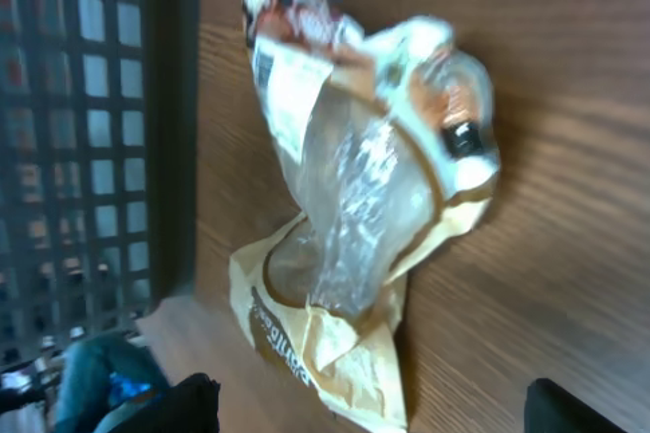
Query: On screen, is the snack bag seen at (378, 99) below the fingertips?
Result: No
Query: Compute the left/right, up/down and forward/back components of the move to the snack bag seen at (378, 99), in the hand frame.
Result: Left 0.2 cm; up 5.3 cm; forward 8.1 cm
